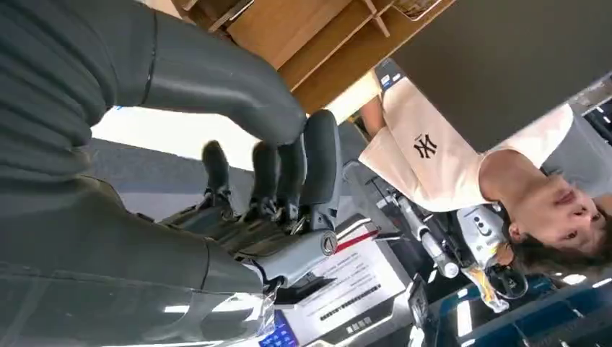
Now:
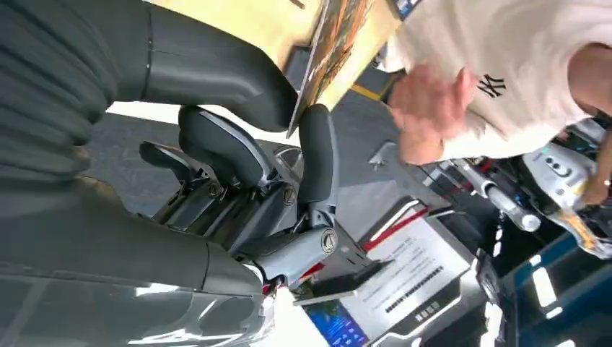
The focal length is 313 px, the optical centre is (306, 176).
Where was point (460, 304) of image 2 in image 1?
[390, 322]
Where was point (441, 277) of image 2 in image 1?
[377, 295]
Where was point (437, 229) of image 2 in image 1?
[383, 250]
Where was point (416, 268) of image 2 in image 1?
[357, 282]
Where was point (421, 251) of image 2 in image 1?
[364, 267]
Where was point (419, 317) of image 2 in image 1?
[350, 329]
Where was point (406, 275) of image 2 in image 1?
[346, 287]
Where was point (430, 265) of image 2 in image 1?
[369, 282]
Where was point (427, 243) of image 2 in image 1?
[371, 261]
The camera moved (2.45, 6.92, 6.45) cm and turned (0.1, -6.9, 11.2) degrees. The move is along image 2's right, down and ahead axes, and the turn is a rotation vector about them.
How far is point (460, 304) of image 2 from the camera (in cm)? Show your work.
Same point in image 1: (390, 322)
Lens distortion: small
Corrected for the turn = (390, 322) rotated by (-0.1, 6.9, -11.2) degrees = (461, 306)
Disparity in y = 306 - 304 = 2 px, too small to triangulate
Depth by eye ≈ 661.5 cm
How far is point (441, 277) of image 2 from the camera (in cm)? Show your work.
Same point in image 1: (377, 295)
Lens distortion: small
Corrected for the turn = (377, 295) rotated by (-0.1, 6.9, -11.2) degrees = (441, 280)
Disparity in y = 280 - 277 = 3 px, too small to triangulate
Depth by eye ≈ 695.1 cm
